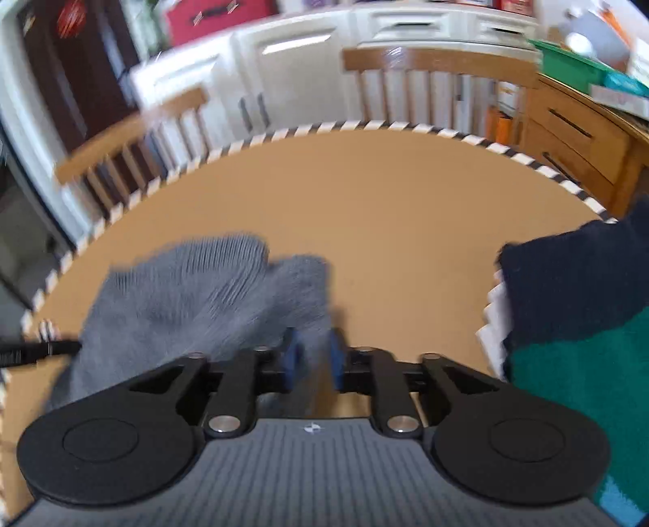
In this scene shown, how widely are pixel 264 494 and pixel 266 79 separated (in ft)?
3.778

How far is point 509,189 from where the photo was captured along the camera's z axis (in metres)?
0.342

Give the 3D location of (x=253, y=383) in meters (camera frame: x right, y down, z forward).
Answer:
(-0.016, 0.030, 0.076)

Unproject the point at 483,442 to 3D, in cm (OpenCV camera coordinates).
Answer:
(3.4, 3.5, 4.7)

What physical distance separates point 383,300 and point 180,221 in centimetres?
39.5

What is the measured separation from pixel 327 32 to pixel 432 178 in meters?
0.828

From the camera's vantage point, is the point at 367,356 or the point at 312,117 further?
the point at 312,117

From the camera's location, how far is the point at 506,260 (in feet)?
0.648

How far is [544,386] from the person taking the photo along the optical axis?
0.424ft

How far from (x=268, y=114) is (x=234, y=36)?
34.4 centimetres

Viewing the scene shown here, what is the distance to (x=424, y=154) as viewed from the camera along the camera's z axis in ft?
1.481

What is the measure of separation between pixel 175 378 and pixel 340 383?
52 mm

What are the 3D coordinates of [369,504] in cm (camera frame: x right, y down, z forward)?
(0.9, 3.7, 3.7)

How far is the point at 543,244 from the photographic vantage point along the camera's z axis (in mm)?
185

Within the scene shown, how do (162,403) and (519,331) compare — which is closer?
(162,403)

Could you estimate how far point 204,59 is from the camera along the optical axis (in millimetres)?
837

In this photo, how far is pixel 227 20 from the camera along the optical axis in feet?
2.542

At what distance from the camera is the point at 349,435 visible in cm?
5.4

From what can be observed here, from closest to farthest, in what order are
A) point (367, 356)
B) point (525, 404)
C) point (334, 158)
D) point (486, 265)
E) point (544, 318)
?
point (525, 404), point (367, 356), point (544, 318), point (486, 265), point (334, 158)

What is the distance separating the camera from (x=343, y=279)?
311 mm

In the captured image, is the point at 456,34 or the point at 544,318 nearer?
the point at 544,318

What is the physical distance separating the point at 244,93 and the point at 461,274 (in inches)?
40.08

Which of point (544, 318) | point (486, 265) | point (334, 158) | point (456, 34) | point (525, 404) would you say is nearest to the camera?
point (525, 404)
